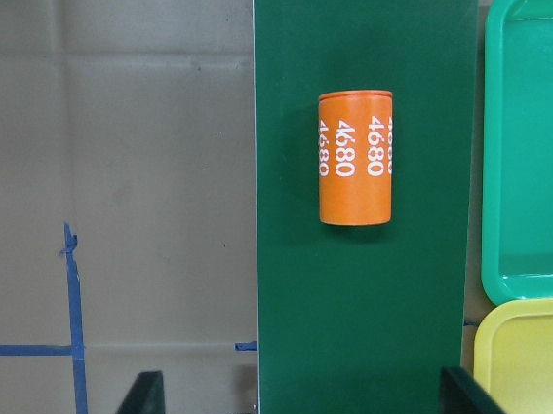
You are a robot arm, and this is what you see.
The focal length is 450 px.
In this picture, how far from the camera is the surface at <259, 282>? Roughly is fine.
=> Around 12 inches
Which is closer: the surface at <333, 23>, the surface at <241, 309>?
=> The surface at <333, 23>
Need depth of the surface at <102, 317> from the camera. Roughly is fine.
=> Around 15 inches
What's the depth to the surface at <525, 140>? Roughly is fine.
=> Around 15 inches
What depth does the camera see the surface at <291, 270> at? Roughly is fine.
=> Around 12 inches
distance from camera to the surface at <170, 324>? Roughly is fine.
=> Around 15 inches
Q: distance between the surface at <102, 317> and the surface at <333, 23>? Roughly is fine.
=> Around 12 inches
